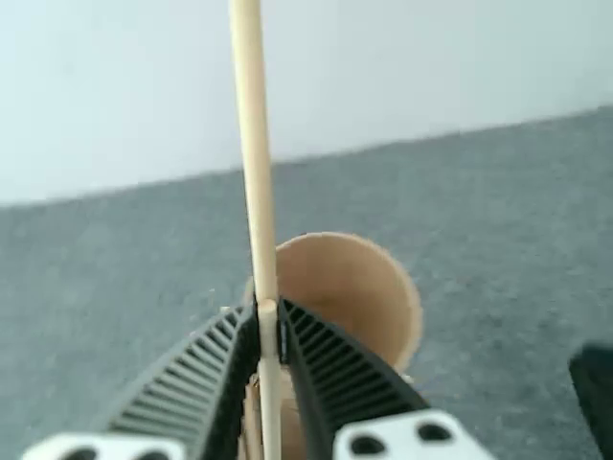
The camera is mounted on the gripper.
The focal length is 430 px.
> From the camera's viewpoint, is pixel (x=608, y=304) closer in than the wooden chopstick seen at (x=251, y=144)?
nope
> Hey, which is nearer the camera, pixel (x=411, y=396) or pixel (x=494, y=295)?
pixel (x=411, y=396)
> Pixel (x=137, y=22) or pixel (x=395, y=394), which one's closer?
pixel (x=395, y=394)
